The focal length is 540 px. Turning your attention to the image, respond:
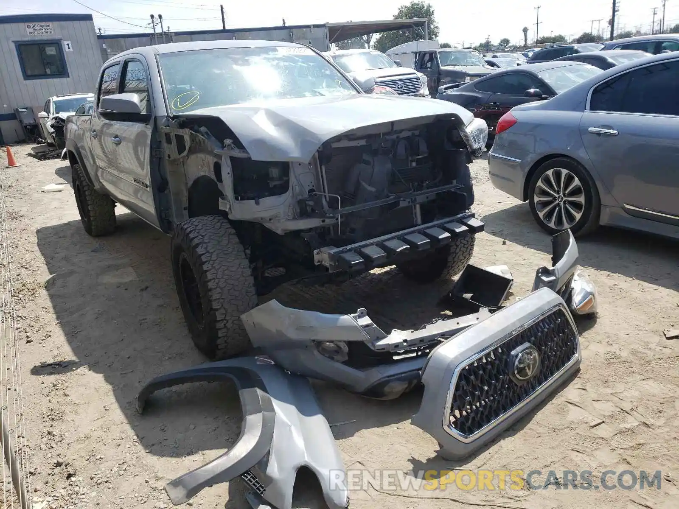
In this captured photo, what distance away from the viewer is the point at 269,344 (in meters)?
2.95

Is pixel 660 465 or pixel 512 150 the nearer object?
pixel 660 465

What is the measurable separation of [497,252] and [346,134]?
2580 millimetres

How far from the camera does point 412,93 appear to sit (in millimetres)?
13031

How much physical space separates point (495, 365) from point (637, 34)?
300ft

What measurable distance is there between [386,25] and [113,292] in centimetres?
2754

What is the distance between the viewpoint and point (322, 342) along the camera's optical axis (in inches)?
110

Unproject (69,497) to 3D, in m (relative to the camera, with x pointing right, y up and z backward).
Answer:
(-1.22, -1.10, -2.43)

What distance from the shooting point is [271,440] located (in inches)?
91.9

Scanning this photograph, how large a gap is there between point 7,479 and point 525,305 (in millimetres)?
2712

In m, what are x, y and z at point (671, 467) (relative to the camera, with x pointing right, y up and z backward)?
(1.44, -0.93, -2.35)

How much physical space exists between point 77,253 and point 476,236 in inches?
170

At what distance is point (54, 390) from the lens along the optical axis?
3.32 m

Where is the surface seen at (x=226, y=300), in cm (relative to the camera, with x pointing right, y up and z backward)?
(-66, -27, -317)

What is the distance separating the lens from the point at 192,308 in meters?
3.69

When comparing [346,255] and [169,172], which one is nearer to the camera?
[346,255]

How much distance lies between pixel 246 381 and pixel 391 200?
1346 mm

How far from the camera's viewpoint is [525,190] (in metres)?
5.50

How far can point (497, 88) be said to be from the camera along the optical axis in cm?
920

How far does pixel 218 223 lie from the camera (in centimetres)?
339

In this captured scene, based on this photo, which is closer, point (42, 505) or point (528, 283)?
point (42, 505)

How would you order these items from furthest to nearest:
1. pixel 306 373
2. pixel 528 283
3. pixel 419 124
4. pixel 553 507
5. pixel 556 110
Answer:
pixel 556 110
pixel 528 283
pixel 419 124
pixel 306 373
pixel 553 507

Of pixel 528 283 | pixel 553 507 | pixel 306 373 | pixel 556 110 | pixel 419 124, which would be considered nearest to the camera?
pixel 553 507
